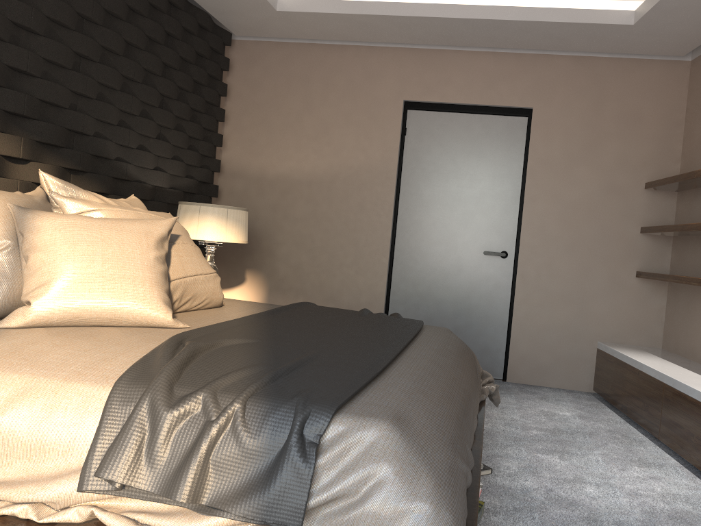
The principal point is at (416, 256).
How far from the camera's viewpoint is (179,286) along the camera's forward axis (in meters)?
2.27

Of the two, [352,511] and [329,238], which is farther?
[329,238]

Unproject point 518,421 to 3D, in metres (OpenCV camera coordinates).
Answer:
(0.60, 0.96, 3.53)

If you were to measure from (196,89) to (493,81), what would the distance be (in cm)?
220

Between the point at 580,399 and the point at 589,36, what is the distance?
8.24 ft

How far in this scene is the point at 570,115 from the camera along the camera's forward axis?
4516 millimetres

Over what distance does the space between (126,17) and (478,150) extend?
2.53 meters

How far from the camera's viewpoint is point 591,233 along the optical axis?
4500 millimetres

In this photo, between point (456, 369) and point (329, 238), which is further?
point (329, 238)

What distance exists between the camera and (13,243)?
193 cm

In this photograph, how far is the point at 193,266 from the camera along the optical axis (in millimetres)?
2377

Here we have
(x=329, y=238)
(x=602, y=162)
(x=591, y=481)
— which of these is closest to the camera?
(x=591, y=481)

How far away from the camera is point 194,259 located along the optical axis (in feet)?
7.88

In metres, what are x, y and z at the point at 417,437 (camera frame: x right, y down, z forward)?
(0.00, 0.42, 1.41)

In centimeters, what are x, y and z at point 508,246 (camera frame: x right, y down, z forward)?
(71, -8, 464)

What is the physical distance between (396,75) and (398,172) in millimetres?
751

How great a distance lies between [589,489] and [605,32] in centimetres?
291

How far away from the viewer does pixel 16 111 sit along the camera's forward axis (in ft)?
8.99

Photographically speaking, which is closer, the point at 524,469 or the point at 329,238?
the point at 524,469

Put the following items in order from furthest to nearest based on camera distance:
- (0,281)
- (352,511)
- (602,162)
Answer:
(602,162)
(0,281)
(352,511)

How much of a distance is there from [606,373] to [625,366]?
347 mm

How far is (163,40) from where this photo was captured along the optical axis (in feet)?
12.6

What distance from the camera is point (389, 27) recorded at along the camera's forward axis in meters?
4.29
